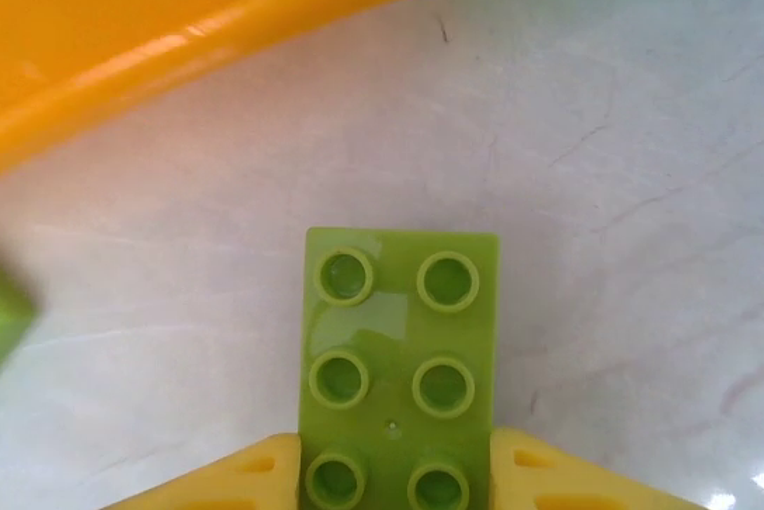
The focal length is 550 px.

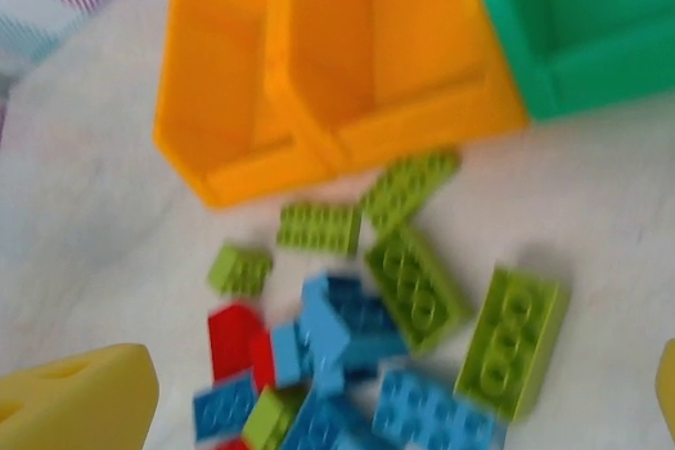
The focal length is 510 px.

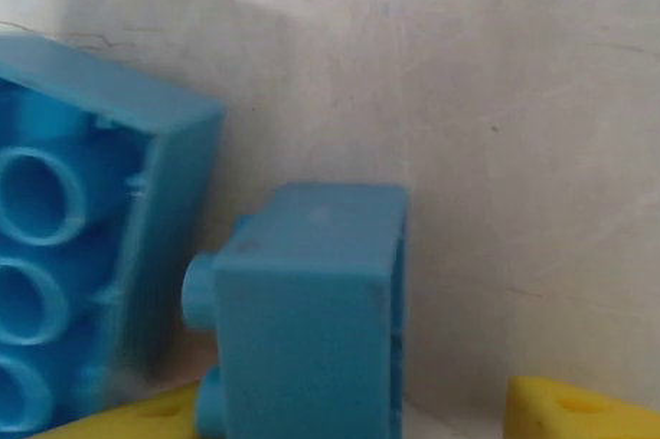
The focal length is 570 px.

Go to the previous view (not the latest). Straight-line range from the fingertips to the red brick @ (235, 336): 10.6 in.
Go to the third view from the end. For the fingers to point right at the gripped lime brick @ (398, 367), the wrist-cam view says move up.
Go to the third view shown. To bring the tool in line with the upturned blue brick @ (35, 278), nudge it left.
